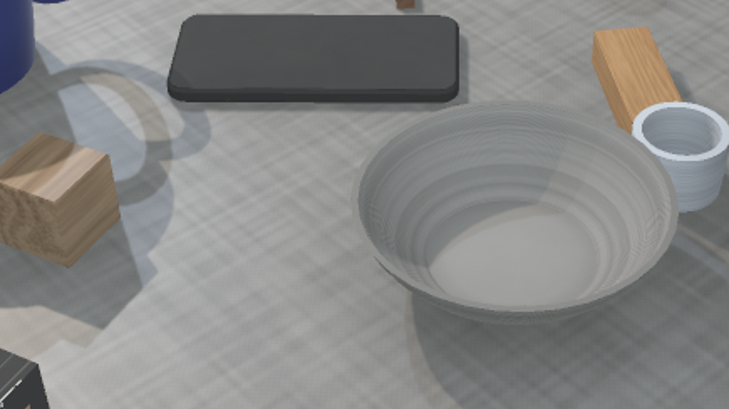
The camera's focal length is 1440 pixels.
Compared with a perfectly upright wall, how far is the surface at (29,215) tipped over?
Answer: 0 degrees.
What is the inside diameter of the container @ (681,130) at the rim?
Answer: 4 centimeters.
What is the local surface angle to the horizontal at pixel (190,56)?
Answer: 0 degrees.
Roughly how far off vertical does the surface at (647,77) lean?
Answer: 90 degrees.
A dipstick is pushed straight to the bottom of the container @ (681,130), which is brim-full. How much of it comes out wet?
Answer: 3 centimeters.
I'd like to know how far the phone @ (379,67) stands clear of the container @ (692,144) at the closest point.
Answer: 10 centimeters.
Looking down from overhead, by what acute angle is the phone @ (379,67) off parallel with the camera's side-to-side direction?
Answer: 3 degrees.
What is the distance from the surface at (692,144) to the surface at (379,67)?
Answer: 16 centimeters.
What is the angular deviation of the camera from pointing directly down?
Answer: 50 degrees.
